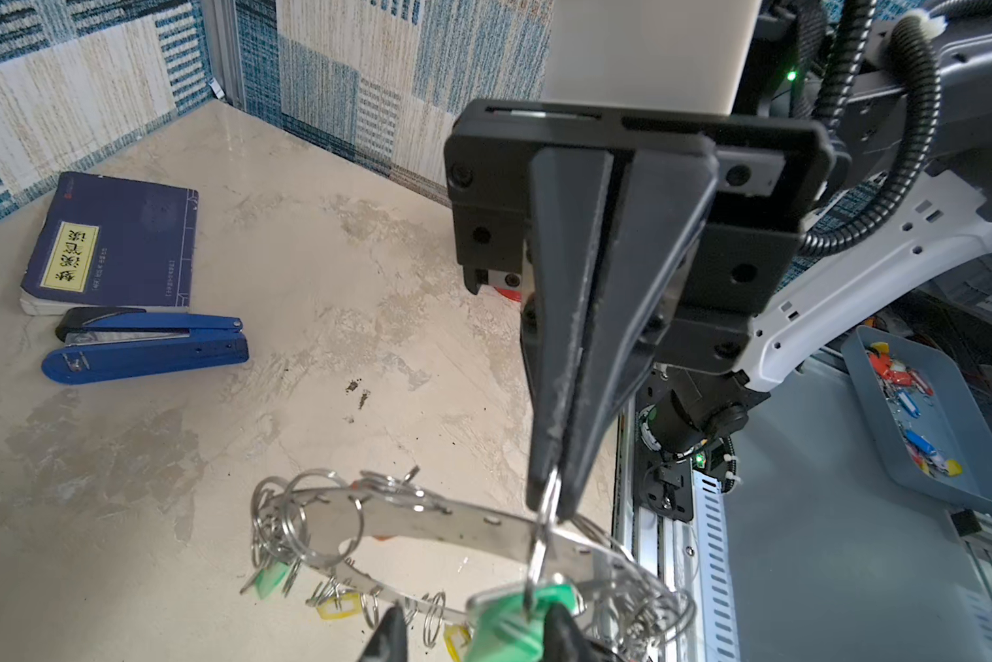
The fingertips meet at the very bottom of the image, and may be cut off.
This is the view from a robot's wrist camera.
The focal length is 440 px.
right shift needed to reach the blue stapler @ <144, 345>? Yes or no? No
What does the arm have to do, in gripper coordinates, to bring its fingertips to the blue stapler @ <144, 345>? Left 293 mm; down 72 mm; forward 307 mm
